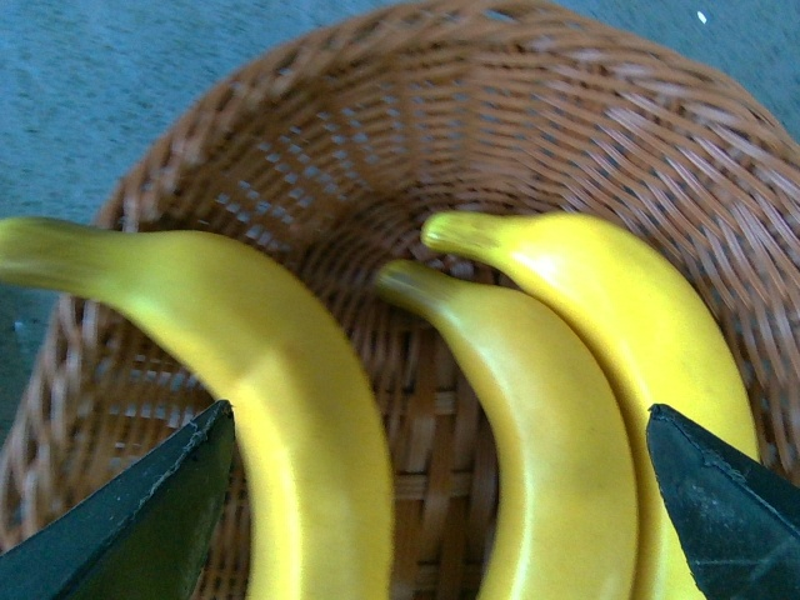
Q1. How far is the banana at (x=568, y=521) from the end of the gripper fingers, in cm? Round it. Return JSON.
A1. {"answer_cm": 6}

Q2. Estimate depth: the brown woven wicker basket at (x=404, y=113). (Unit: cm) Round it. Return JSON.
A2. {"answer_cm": 17}

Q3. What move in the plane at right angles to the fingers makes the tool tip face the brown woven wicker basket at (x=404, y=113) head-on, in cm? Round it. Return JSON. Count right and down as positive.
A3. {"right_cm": -1, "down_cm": -4}

